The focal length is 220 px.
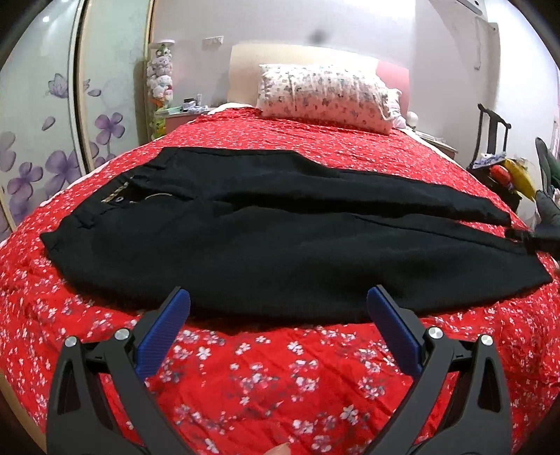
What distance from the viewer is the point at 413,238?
0.823 ft

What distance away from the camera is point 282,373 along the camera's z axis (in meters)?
0.114

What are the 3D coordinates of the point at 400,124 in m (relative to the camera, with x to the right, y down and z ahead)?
(0.939, -0.819, 1.333)

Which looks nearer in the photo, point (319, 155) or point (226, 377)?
point (226, 377)

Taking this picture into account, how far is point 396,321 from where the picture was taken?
0.255 ft

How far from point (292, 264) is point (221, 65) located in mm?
2026

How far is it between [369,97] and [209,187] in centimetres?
102.8

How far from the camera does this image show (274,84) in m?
0.972

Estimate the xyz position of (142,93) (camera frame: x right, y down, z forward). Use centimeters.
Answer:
(-134.9, -133.1, 146.5)

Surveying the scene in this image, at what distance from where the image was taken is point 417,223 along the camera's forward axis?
0.296 meters

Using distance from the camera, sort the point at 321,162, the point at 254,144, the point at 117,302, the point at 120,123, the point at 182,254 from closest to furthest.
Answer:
1. the point at 117,302
2. the point at 182,254
3. the point at 321,162
4. the point at 254,144
5. the point at 120,123

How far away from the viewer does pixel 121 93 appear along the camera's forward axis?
1.210 metres

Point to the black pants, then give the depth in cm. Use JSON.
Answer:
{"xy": [266, 242], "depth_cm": 23.4}

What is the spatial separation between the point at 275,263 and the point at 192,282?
0.236 feet

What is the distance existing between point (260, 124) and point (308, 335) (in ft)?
3.142

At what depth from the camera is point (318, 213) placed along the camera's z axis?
29.3 cm

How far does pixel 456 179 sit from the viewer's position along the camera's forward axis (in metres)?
0.579

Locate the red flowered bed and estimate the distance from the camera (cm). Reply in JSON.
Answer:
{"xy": [280, 368], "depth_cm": 11.8}

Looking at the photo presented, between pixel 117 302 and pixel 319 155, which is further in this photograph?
pixel 319 155
